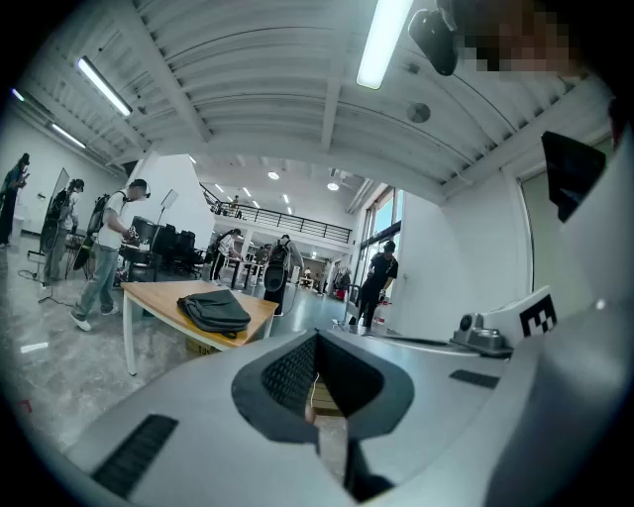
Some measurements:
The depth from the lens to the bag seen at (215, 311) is 0.76 m.
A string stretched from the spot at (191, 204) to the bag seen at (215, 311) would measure 4.99 m.
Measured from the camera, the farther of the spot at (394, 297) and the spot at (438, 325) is the spot at (394, 297).
